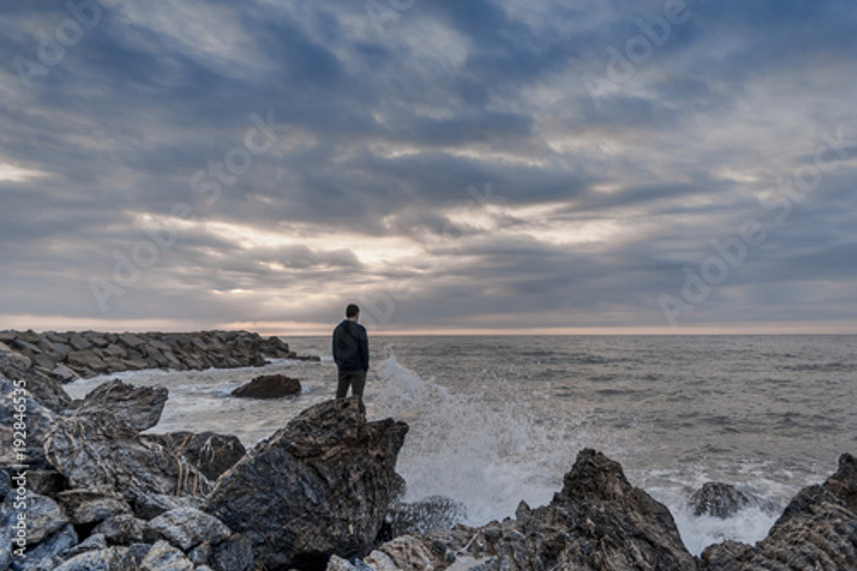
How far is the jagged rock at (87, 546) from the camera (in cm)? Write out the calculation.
Edge pixels: (62, 554), (106, 541)
Physical size ≈ 38.3 cm
Apparent size = √((106 - 62)² + (554 - 541)²) = 46 px
Focal length ≈ 490 px
Distance = focal length · physical size / apparent size = 490 · 38.3 / 46 = 408.0 cm
